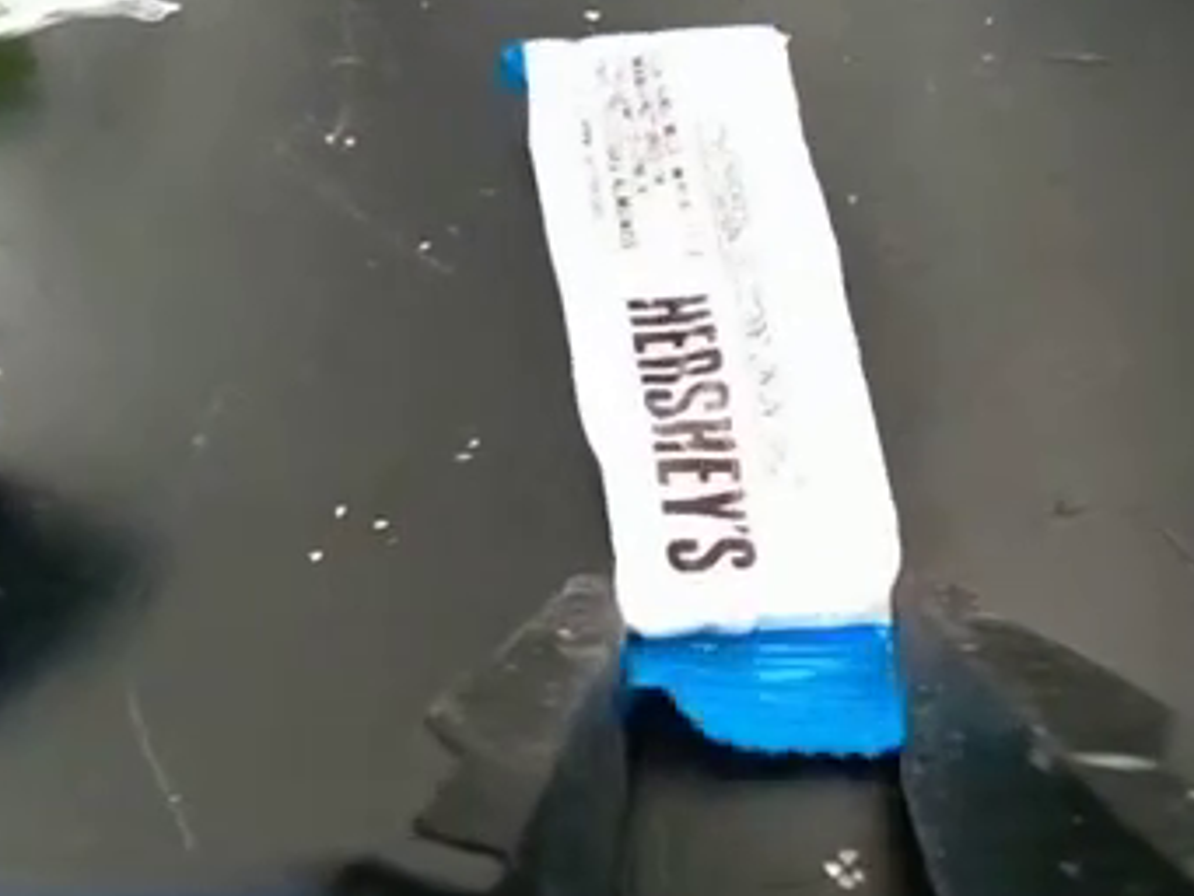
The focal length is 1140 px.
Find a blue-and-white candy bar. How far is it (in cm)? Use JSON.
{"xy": [712, 404], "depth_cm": 12.0}
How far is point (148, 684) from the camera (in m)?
0.111
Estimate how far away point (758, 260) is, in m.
0.129
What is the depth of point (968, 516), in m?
0.115
